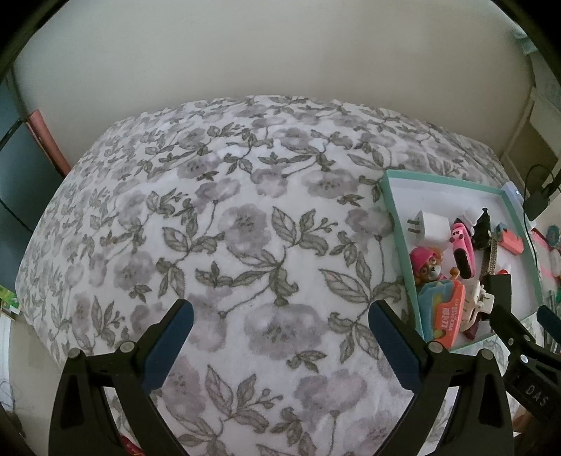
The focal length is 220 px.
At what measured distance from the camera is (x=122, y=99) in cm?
49.8

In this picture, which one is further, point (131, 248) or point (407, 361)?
point (131, 248)

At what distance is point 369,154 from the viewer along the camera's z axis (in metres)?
0.306

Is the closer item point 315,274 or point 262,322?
point 262,322

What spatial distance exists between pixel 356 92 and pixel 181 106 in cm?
47.9

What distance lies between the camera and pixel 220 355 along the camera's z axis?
187mm

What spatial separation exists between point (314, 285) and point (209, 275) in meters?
0.116

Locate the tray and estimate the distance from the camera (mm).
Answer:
(396, 210), 218 mm

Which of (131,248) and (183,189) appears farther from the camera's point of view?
(183,189)

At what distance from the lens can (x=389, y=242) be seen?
0.770 feet

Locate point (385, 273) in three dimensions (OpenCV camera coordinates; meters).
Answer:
(0.118, 0.035, 0.217)

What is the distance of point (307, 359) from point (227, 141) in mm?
360

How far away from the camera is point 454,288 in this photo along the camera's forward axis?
144 millimetres

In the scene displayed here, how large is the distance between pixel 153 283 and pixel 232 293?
10.5 centimetres

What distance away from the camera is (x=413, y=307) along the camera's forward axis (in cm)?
17.2

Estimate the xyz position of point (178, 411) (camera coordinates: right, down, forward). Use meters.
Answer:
(-0.105, 0.178, 0.153)

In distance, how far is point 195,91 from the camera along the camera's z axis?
0.482m

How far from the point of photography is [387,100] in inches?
16.10
